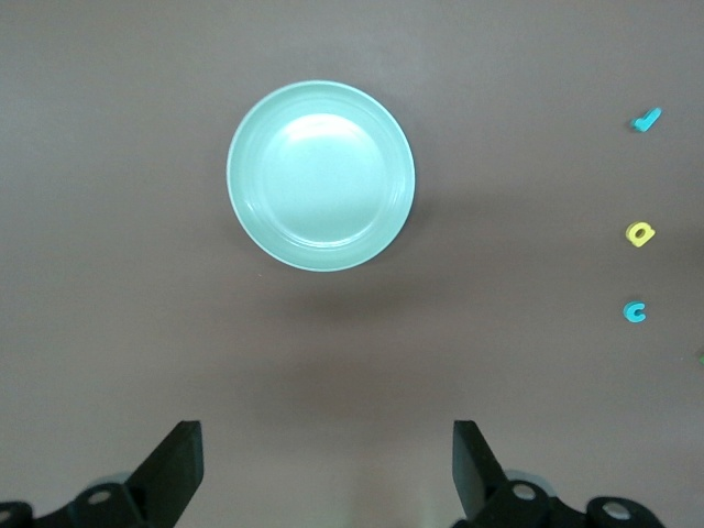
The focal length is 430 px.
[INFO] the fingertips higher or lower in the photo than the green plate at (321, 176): lower
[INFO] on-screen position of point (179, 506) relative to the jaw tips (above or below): below
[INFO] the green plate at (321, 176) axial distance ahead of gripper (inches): 12.3
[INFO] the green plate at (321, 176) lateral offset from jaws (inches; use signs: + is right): -1.1
